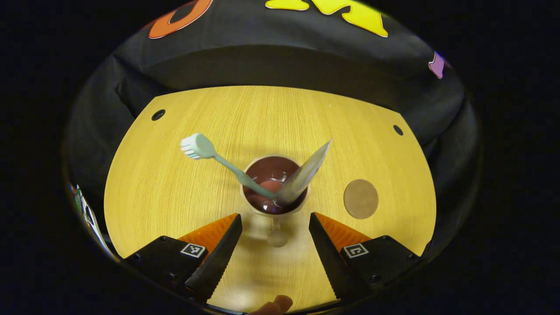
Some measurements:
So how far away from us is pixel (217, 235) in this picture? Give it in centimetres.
9.8 cm
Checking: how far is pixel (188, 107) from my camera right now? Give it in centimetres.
29.5 cm
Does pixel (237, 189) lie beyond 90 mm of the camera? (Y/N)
Y
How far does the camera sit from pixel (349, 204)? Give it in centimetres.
21.6 cm
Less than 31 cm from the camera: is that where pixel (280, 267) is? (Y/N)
Y
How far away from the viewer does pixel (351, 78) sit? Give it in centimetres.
31.3 cm
